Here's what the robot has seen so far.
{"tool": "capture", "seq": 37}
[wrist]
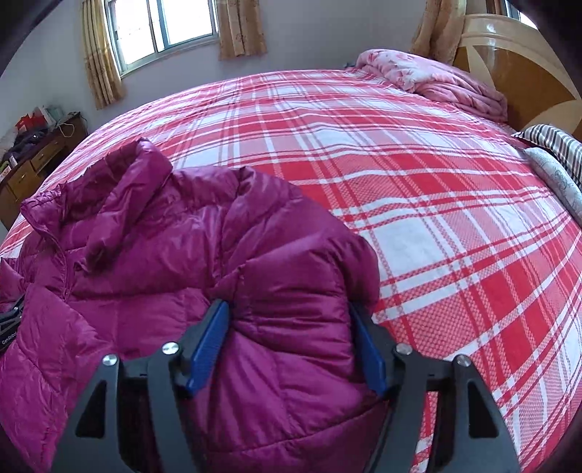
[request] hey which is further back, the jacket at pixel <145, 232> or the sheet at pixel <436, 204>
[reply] The sheet.
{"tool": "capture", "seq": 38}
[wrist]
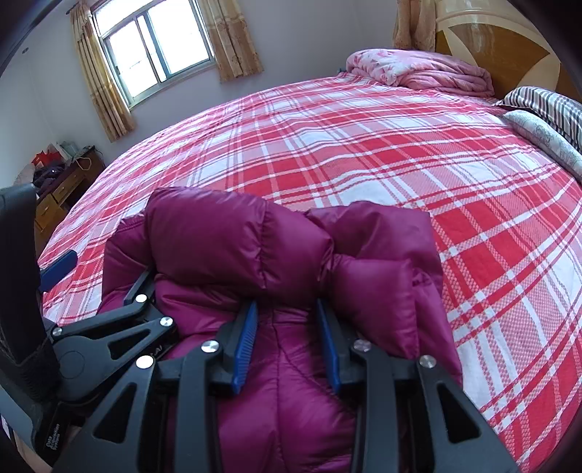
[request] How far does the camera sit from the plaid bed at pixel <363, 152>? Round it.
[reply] 0.25m.
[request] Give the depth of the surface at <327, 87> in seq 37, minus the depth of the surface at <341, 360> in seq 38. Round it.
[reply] 0.39m.
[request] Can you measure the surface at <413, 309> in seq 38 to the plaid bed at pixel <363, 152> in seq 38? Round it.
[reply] 0.23m.
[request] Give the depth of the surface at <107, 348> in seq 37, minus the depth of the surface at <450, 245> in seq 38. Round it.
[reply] -0.05m.
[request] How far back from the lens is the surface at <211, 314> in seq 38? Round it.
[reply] 0.11m.
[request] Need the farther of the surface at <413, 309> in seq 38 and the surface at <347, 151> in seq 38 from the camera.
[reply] The surface at <347, 151> in seq 38.
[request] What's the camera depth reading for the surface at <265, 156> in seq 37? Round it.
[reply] 0.22m.
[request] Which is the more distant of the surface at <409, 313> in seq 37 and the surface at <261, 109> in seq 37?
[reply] The surface at <261, 109> in seq 37.
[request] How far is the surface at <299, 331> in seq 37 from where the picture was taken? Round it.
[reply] 0.09m.
